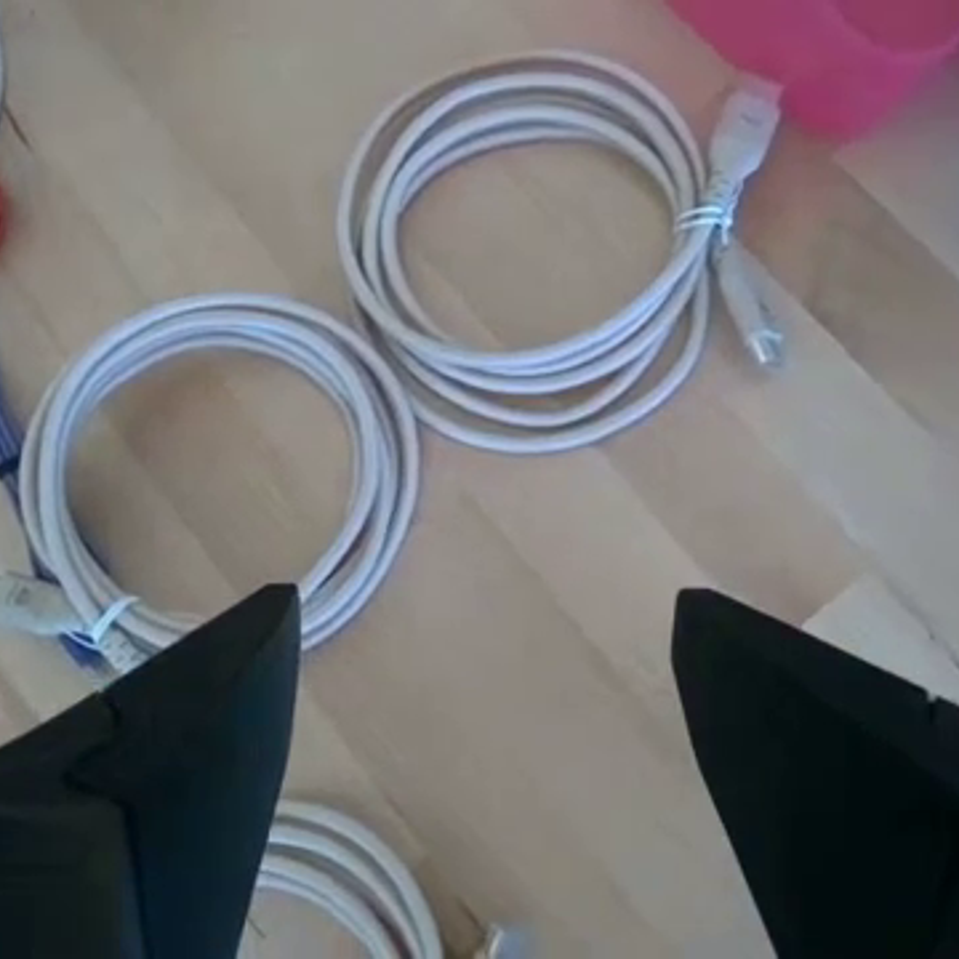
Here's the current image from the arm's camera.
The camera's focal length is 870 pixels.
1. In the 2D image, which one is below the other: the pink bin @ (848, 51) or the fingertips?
the fingertips
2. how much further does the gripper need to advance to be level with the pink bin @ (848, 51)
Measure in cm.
21.3 centimeters
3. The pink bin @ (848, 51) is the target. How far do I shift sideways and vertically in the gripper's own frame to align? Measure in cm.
13.0 centimeters to the right, 8.6 centimeters up
